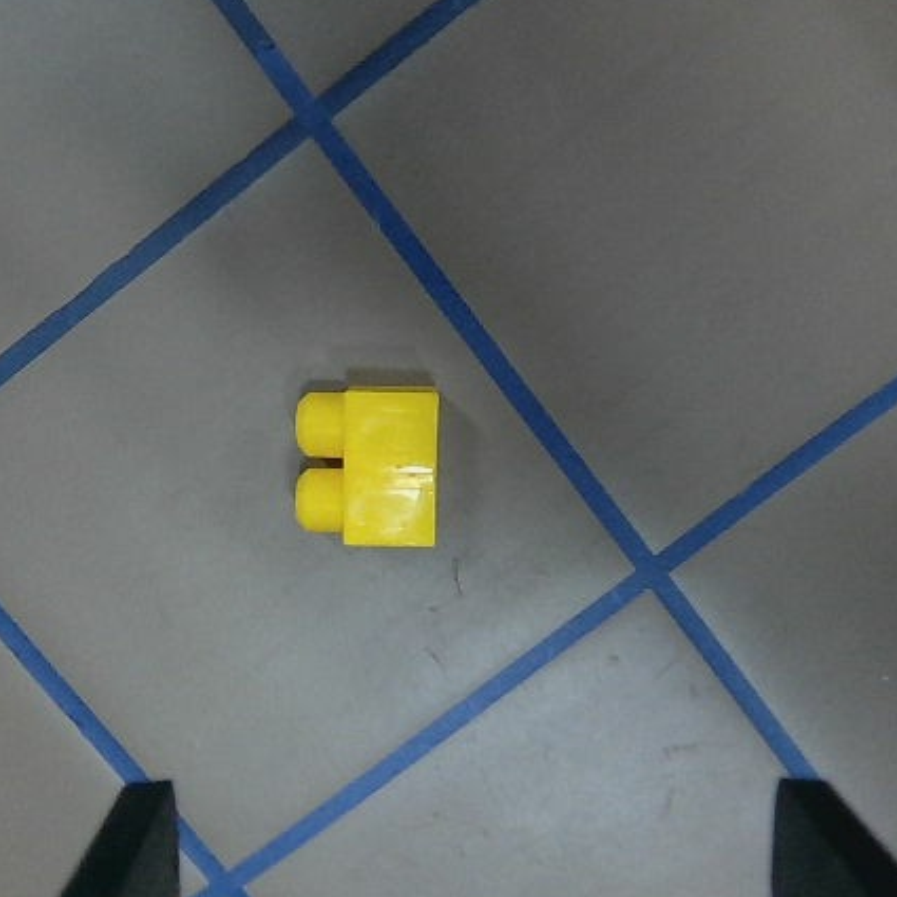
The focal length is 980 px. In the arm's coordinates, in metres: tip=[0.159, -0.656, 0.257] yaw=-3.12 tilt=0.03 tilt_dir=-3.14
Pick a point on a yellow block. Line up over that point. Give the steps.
Yellow block: at (378, 431)
Going straight down, the gripper lands at: (423, 525)
Error right in the image ≈ -0.016 m
Error up in the image ≈ 0.037 m
Image right, in the arm's axes = (cos(yaw), sin(yaw)) = (cos(-3.12), sin(-3.12)) = (-1.000, -0.022)
Image up, in the arm's axes = (-sin(yaw), cos(yaw)) = (0.022, -1.000)
Move = error right × image right + error up × image up = -0.016 × (-1.000, -0.022) + 0.037 × (0.022, -1.000) = (0.017, -0.037) m
Target = tip + move = (0.159, -0.656) + (0.017, -0.037) = (0.176, -0.693) m
Distance to move = √(0.017² + (-0.037)²) = 0.041 m
Already lined up (within 0.02 m)? 0.041 ≥ 0.02, so no
